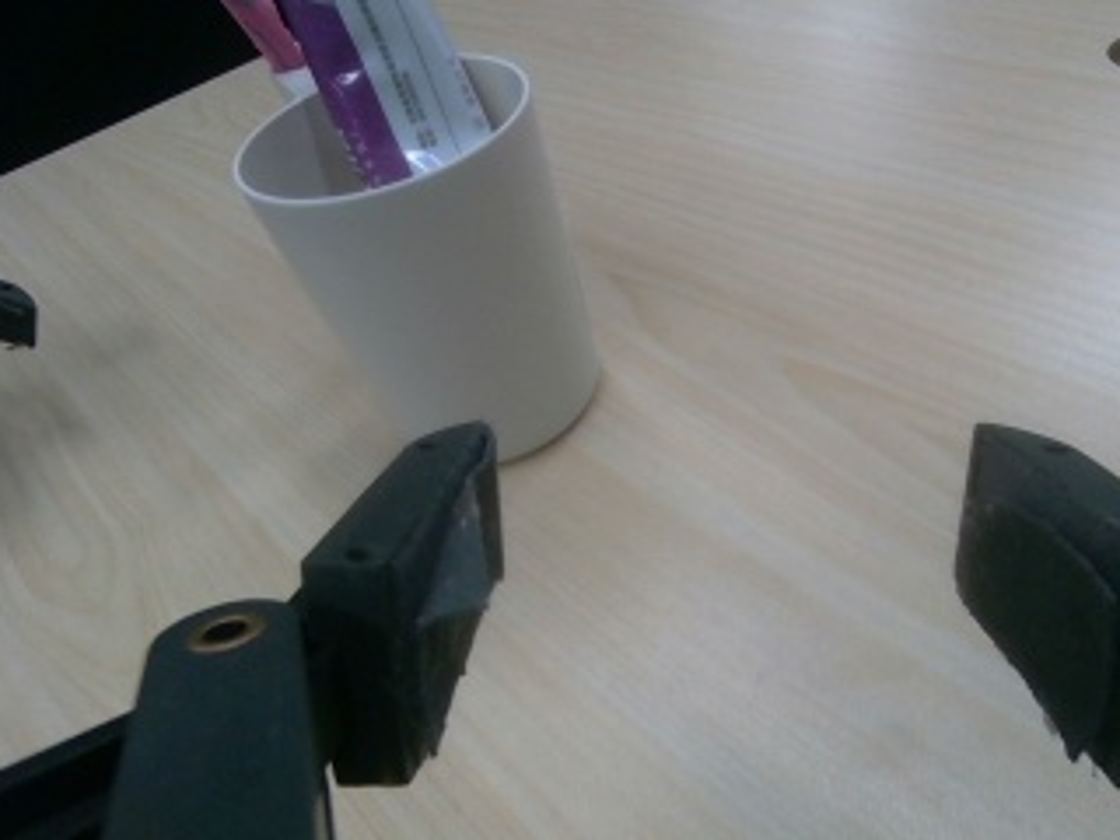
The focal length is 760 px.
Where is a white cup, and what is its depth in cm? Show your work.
Location: (432, 260)
Edge pixels: (317, 301), (565, 238)
Apparent span = √((565 − 317)² + (301 − 238)²) = 256 px
Real span ≈ 6.5 cm
Distance from the camera = focal length × real span ÷ apparent span = 760 × 6.5 ÷ 256 = 19.3 cm
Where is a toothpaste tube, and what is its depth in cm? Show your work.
Location: (386, 64)
Edge pixels: (327, 100), (450, 41)
Apparent span = √((450 − 327)² + (100 − 41)²) = 136 px
Real span ≈ 3.6 cm
Distance from the camera = focal length × real span ÷ apparent span = 760 × 3.6 ÷ 136 = 20.1 cm
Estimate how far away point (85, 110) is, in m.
0.562
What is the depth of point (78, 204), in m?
0.429
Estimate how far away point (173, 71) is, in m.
0.590
